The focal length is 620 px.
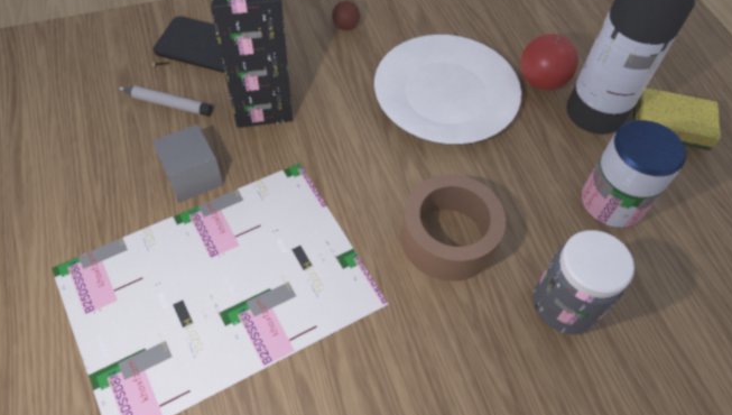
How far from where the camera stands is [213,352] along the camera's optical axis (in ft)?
2.029

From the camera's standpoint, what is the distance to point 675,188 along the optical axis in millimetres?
750

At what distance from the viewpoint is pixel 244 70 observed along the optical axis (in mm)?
695

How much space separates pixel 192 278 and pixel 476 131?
38.2 cm

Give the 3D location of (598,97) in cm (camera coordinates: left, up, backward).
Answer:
(-27.7, 13.2, -74.5)

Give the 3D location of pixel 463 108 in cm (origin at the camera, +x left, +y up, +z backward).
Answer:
(-12.5, 12.8, -80.1)

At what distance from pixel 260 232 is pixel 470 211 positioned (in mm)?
239

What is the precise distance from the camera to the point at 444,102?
2.642ft

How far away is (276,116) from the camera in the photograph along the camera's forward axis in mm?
768

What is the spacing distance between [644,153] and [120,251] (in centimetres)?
56.4

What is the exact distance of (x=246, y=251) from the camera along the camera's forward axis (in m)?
0.681

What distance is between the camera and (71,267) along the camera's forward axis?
0.663 metres

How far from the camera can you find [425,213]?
2.331 feet

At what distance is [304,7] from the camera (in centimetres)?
89.9

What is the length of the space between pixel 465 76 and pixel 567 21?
19.8cm

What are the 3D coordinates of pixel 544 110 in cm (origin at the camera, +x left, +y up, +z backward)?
(-23.2, 12.6, -81.0)

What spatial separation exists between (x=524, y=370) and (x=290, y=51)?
1.686 feet
